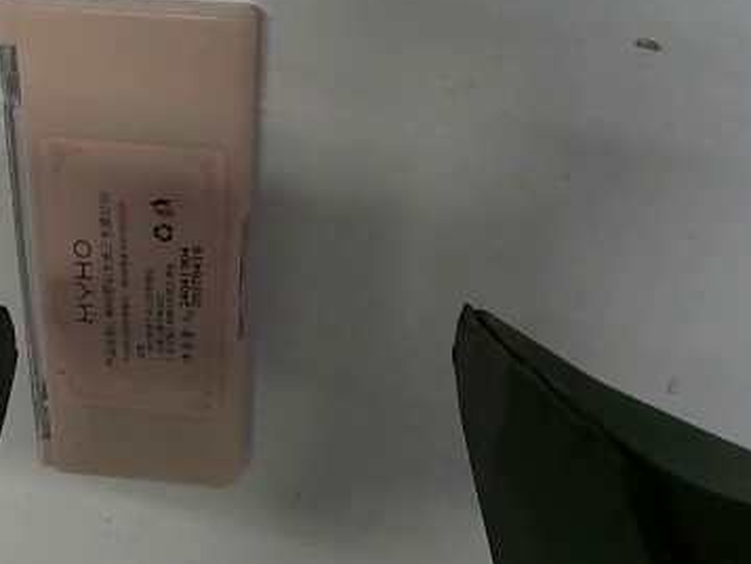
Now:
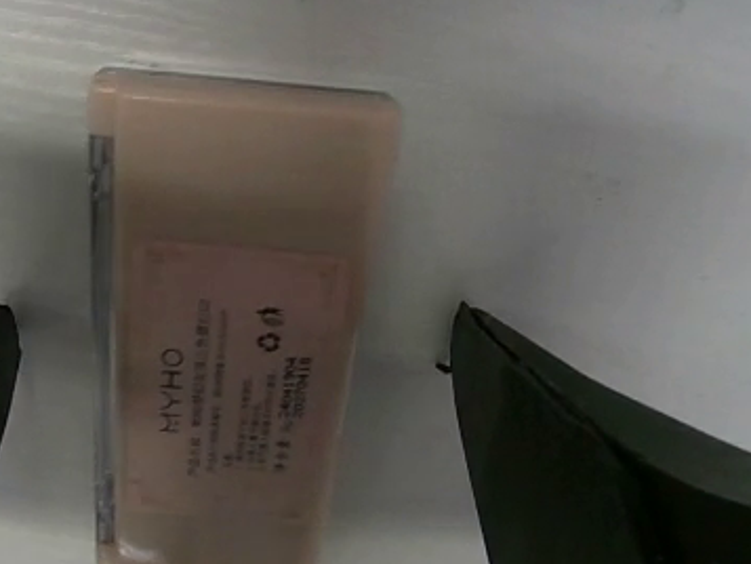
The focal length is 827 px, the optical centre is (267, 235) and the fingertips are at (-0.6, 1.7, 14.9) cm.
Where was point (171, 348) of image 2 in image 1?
[80, 239]
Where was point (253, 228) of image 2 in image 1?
[139, 124]
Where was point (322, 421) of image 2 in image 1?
[218, 311]
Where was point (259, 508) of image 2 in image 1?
[174, 399]
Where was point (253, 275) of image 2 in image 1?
[143, 168]
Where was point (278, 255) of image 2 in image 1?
[163, 149]
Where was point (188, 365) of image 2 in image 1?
[96, 255]
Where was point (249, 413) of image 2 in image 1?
[153, 303]
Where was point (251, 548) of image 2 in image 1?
[170, 440]
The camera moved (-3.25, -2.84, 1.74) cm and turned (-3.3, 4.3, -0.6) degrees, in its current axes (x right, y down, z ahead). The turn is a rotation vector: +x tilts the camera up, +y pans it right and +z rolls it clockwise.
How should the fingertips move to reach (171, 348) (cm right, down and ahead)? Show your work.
In image 1: (80, 239)
Lens distortion: small
Corrected for the turn = (80, 239) rotated by (3.3, -4.3, 0.6) degrees = (13, 189)
Parallax in y = 189 - 348 = -159 px
Pixels from centre = 189 - 235 = -46 px
Depth = (focal length * move down - pixels from centre * move ahead) / parallax = (827 * (-2.84) - (-46) * 1.74) / (-159) = (-2348.68 - (-80.04)) / (-159) = -2268.64 / (-159) = 14.3 cm
Right of the camera = (x - centre x) * depth / focal length = (171 - 267) * 14.3 / 827 = -1.7 cm
Down from the camera = (y - centre y) * depth / focal length = (348 - 235) * 14.3 / 827 = 2.0 cm
Offset = (right, down, depth) - fingertips = (-1.7, 2.0, 14.3) - (-0.6, 1.7, 14.9) = (-1.1, 0.3, -0.6) cm
If I closed now, would that point be between the fingertips? yes
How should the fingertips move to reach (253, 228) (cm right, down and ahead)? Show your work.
In image 1: (139, 124)
Lens distortion: small
Corrected for the turn = (139, 124) rotated by (3.3, -4.3, 0.6) degrees = (74, 71)
Parallax in x = 74 - 253 = -179 px
Pixels from centre = 74 - 267 = -193 px
Depth = (focal length * move right - pixels from centre * move ahead) / parallax = (827 * (-3.25) - (-193) * 1.74) / (-179) = (-2687.75 - (-335.82)) / (-179) = -2351.93 / (-179) = 13.1 cm
Right of the camera = (x - centre x) * depth / focal length = (253 - 267) * 13.1 / 827 = -0.2 cm
Down from the camera = (y - centre y) * depth / focal length = (228 - 235) * 13.1 / 827 = -0.1 cm
Offset = (right, down, depth) - fingertips = (-0.2, -0.1, 13.1) - (-0.6, 1.7, 14.9) = (0.4, -1.8, -1.8) cm
If I closed now, would that point be between the fingertips? no
